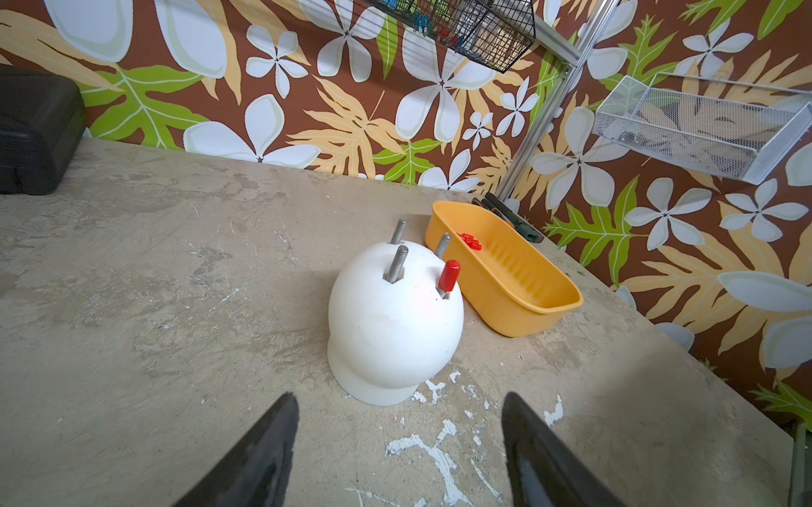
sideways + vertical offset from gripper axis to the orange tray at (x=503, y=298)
Right: 4.9 in and down: 4.8 in.
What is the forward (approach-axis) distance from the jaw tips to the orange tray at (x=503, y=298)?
8.8 in.
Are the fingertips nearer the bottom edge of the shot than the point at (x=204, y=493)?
No.
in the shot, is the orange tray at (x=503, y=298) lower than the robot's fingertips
No.
